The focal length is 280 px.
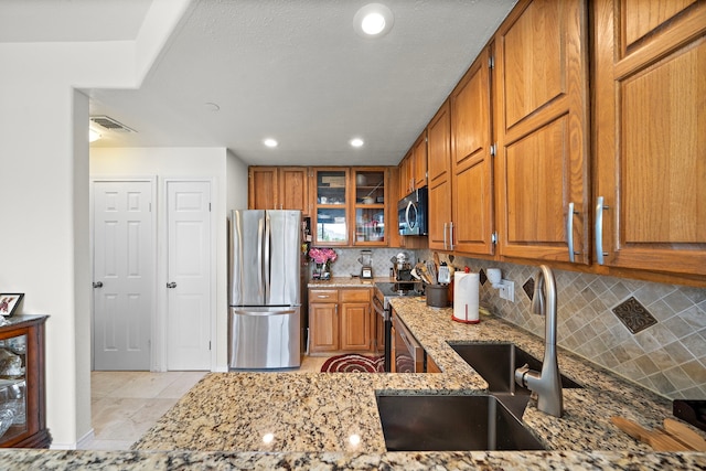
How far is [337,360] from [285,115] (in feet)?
8.54

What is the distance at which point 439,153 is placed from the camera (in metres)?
2.06

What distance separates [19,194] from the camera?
68.2 inches

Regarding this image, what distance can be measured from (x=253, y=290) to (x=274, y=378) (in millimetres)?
2136

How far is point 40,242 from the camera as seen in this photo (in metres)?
1.74

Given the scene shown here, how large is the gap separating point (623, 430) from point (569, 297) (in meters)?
0.64

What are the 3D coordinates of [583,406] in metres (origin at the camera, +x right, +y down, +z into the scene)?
(0.70, 0.52, 0.84)

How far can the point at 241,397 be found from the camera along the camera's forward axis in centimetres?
86

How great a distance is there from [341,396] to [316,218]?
9.58ft

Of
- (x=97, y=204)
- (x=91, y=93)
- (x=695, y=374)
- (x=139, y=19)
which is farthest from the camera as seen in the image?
(x=97, y=204)

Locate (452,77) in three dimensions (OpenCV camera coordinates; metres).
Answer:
(0.61, -0.96, 1.67)

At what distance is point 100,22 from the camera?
5.14 feet

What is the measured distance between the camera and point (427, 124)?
2350 mm

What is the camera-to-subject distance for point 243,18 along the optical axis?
1252mm

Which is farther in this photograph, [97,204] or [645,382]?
[97,204]

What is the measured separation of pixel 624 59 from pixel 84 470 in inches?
55.1

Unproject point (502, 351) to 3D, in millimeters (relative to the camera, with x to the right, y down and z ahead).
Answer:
(754, 584, 1389)

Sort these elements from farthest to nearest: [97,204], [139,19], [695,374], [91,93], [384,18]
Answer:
[97,204] > [91,93] > [139,19] > [384,18] > [695,374]

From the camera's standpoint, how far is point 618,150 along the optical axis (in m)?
0.72

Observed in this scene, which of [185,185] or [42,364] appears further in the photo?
[185,185]

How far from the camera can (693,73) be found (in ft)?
1.92

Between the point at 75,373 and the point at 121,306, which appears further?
the point at 121,306

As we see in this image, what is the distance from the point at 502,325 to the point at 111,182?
387cm
